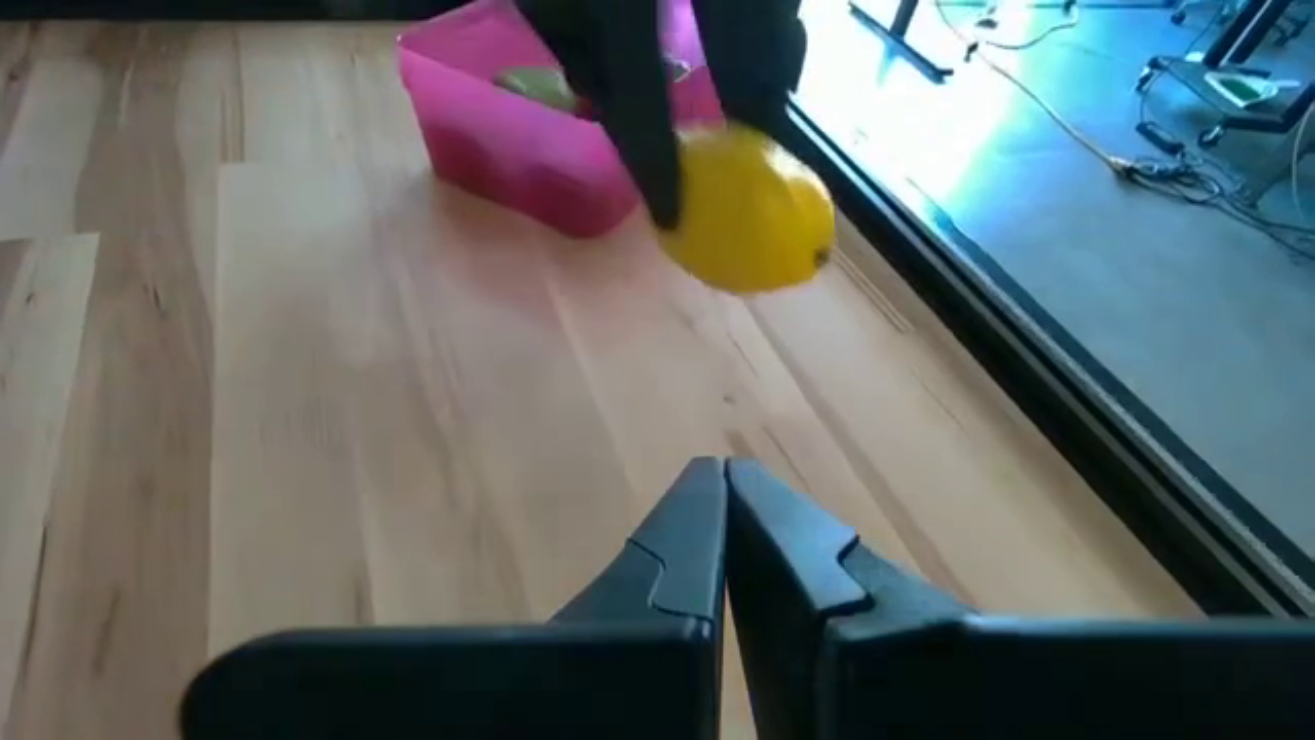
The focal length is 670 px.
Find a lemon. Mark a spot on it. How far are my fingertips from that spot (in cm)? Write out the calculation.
Where the fingertips would meet: at (734, 486), depth ≈ 10.9 cm
Lemon: at (750, 239), depth ≈ 20.7 cm
Forward = object depth - fingertip depth = 20.7 - 10.9 = 9.8 cm
Right of the fingertips ≈ 1.5 cm
Down from the fingertips ≈ -6.0 cm
Straight-line distance = √(forward² + right² + down²) = √(9.8² + 1.5² + (-6.0)²) = 11.6 cm
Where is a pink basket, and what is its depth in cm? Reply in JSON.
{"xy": [527, 155], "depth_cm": 31.3}
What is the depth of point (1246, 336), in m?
1.887
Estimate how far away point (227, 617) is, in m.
0.193
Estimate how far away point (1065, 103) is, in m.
2.807
